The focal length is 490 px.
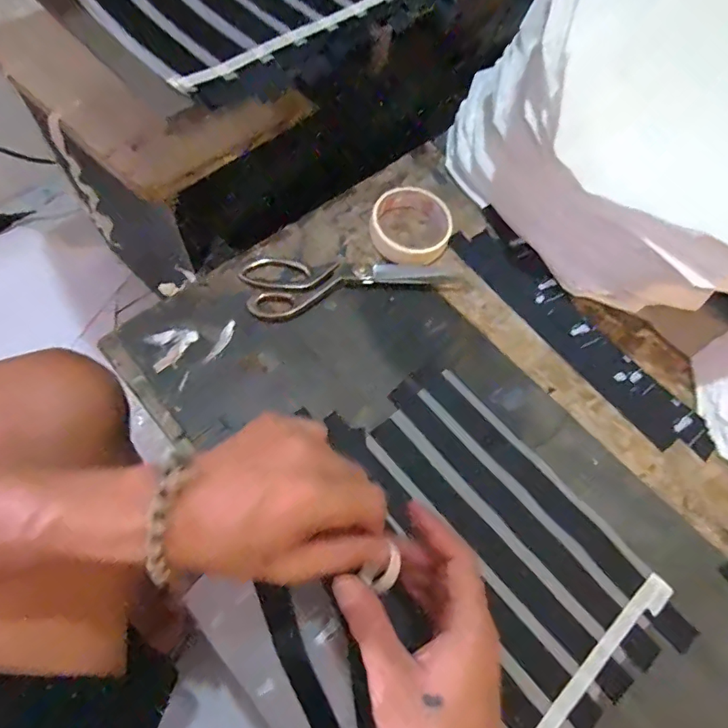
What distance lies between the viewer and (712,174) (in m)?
0.49

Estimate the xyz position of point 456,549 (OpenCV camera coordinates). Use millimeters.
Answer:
(55, 110, 287)

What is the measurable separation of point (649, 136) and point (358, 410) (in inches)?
15.12

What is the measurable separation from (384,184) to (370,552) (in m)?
0.43

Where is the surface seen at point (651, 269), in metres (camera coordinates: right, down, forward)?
(0.299, -0.098, 0.507)

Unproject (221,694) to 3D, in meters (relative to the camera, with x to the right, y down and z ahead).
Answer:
(-0.194, 0.451, 0.656)

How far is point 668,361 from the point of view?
514 mm

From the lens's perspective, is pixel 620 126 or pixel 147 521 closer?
pixel 147 521

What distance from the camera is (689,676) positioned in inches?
14.85

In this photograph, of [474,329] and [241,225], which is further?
[241,225]

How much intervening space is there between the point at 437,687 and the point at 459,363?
29.6cm

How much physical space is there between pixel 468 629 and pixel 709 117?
0.53 meters

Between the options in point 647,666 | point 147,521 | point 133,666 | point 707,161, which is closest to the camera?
point 147,521

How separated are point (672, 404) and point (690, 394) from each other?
0.02 meters

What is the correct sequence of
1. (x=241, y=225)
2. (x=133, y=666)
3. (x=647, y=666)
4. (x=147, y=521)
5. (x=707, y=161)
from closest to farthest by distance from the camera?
(x=147, y=521) < (x=647, y=666) < (x=133, y=666) < (x=707, y=161) < (x=241, y=225)

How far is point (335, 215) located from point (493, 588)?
1.353ft

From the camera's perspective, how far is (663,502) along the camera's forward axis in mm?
449

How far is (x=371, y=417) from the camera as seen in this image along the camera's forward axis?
0.45 m

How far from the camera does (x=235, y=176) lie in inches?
22.20

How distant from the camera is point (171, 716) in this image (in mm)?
627

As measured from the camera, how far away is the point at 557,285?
0.55m

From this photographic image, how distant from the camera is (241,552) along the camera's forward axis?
248 millimetres

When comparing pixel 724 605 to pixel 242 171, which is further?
pixel 242 171
